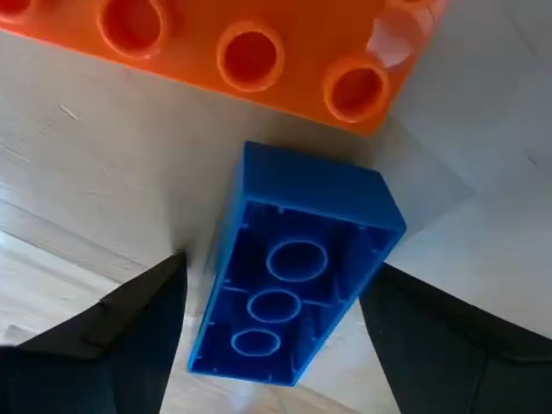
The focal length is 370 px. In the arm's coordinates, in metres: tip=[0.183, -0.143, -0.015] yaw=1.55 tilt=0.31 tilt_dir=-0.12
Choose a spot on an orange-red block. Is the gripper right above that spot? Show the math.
Orange-red block: at (208, 41)
Spot straight below the gripper: (279, 275)
Gap right in the picture ≈ -0.014 m
Gap up in the picture ≈ 0.069 m
Picture right, in the arm's axes = (cos(yaw), sin(yaw)) = (cos(1.55), sin(1.55)) = (0.021, 1.000)
Picture up, in the arm's axes = (-sin(yaw), cos(yaw)) = (-1.000, 0.021)
Move = gap right · picture right + gap up · picture up = -0.014 · (0.021, 1.000) + 0.069 · (-1.000, 0.021) = (-0.069, -0.013) m
New position = tip + move = (0.183, -0.143) + (-0.069, -0.013) = (0.114, -0.156) m
Distance to move = √((-0.069)² + (-0.013)²) = 0.070 m
Lined up (within 0.02 m)? 0.070 ≥ 0.02, so no
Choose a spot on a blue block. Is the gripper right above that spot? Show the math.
Blue block: at (294, 270)
Spot straight below the gripper: (279, 275)
Gap right in the picture ≈ 0.002 m
Gap up in the picture ≈ 0.021 m
Picture right, in the arm's axes = (cos(yaw), sin(yaw)) = (cos(1.55), sin(1.55)) = (0.021, 1.000)
Picture up, in the arm's axes = (-sin(yaw), cos(yaw)) = (-1.000, 0.021)
Move = gap right · picture right + gap up · picture up = 0.002 · (0.021, 1.000) + 0.021 · (-1.000, 0.021) = (-0.021, 0.002) m
New position = tip + move = (0.183, -0.143) + (-0.021, 0.002) = (0.162, -0.141) m
Distance to move = √((-0.021)² + 0.002²) = 0.021 m
Lined up (within 0.02 m)? 0.021 ≥ 0.02, so no
